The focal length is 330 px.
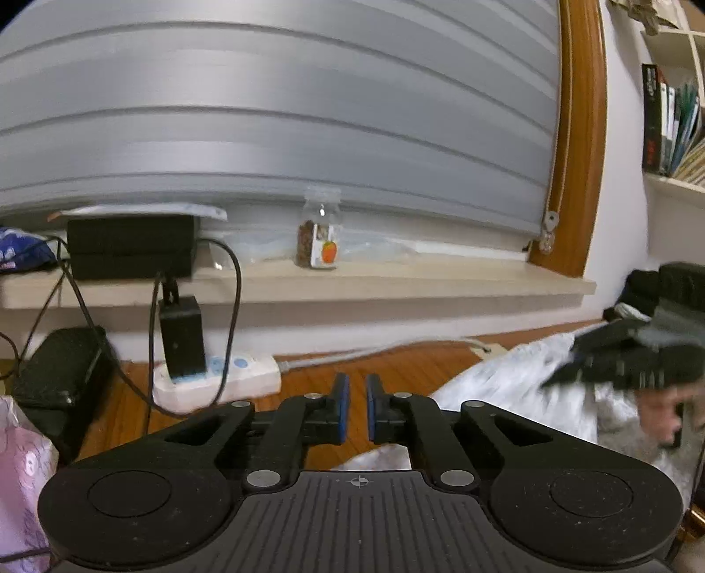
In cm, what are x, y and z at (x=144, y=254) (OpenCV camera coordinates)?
(-18.7, -4.1, 24.0)

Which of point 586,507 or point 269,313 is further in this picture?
point 269,313

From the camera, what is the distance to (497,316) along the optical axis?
20.94 inches

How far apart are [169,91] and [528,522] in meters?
0.442

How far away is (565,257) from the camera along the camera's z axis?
58.6cm

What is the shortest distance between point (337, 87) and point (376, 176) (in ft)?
0.436

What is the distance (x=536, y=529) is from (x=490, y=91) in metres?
0.597

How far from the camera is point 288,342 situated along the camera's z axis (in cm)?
38.3

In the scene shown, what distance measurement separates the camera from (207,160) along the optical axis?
32.8 centimetres

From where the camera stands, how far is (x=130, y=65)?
0.237 metres

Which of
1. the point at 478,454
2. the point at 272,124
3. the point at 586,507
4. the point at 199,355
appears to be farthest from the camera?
the point at 272,124

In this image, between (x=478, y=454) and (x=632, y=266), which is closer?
(x=478, y=454)

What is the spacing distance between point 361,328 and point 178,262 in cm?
23.8

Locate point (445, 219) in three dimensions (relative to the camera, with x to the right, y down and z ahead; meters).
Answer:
(0.139, -0.135, 0.517)

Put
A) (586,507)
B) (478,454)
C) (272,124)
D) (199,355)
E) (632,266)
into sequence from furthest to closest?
(632,266) > (272,124) > (199,355) > (478,454) > (586,507)

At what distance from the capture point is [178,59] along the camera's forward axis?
262mm

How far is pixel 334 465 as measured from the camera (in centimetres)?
23.5

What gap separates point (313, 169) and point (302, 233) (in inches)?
4.01

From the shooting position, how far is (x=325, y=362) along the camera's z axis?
37.9cm

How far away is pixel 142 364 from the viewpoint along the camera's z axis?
30.5cm

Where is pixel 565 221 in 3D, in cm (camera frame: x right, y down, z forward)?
(42.0, -16.4, 57.0)

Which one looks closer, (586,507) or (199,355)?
(586,507)

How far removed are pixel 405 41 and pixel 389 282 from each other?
354 millimetres
